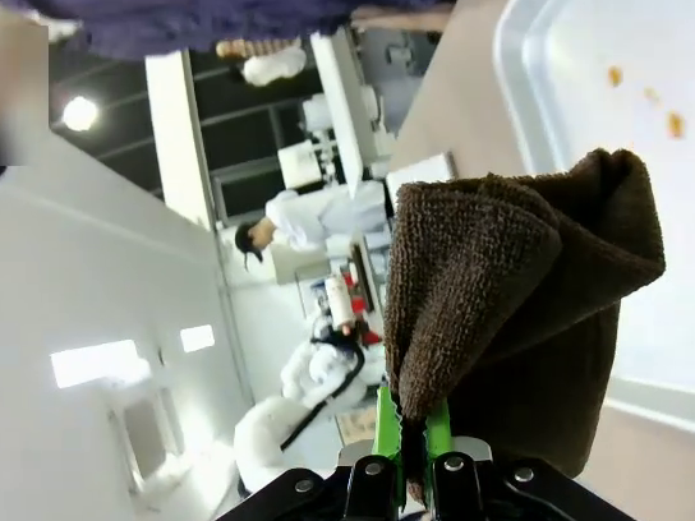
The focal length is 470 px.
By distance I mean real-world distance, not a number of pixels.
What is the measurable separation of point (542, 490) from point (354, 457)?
0.05 meters

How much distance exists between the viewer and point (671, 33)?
212mm

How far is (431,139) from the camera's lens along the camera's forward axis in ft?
2.60

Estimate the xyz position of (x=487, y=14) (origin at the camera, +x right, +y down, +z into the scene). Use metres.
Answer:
(0.157, -0.271, 0.451)

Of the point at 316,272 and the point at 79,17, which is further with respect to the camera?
the point at 316,272

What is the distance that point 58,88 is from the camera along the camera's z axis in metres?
5.28

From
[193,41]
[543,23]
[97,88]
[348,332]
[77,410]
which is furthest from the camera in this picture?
[97,88]

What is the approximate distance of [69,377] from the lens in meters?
2.16

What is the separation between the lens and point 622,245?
11.7 centimetres

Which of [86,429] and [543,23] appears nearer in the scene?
[543,23]

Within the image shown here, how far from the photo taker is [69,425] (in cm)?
201.7

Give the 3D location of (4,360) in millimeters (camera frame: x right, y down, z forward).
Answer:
(-1538, 441, 1665)

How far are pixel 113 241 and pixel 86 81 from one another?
3664mm

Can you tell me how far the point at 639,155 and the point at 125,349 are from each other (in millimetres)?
3229

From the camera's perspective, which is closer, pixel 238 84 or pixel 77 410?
pixel 77 410

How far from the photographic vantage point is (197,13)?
0.54 metres

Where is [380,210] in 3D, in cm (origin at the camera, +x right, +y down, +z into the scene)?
(18.8, -28.9, 265.6)

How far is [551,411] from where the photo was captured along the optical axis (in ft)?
0.45

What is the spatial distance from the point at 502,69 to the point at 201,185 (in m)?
5.50

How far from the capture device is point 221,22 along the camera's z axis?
57.1 centimetres

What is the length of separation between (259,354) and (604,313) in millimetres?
5888

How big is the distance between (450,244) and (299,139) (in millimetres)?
5987

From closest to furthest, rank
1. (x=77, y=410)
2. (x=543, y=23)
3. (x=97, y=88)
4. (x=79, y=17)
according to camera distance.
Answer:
(x=543, y=23)
(x=79, y=17)
(x=77, y=410)
(x=97, y=88)
